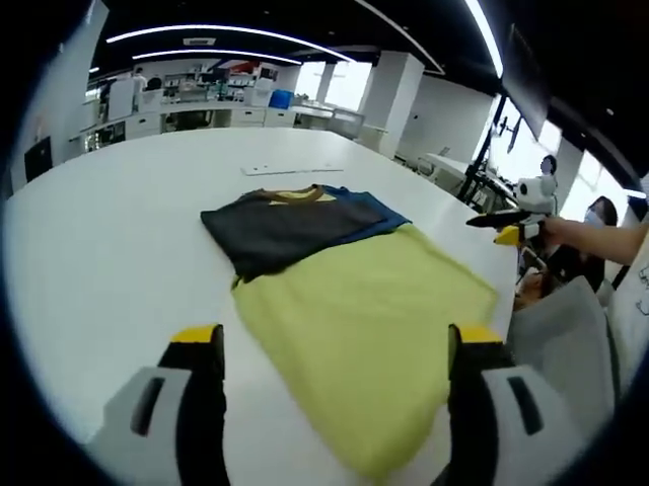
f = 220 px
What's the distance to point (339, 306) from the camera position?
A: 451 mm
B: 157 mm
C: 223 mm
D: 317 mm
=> C
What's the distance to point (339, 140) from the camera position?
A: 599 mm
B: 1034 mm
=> B
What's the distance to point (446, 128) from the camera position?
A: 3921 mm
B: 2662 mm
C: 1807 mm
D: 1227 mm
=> A
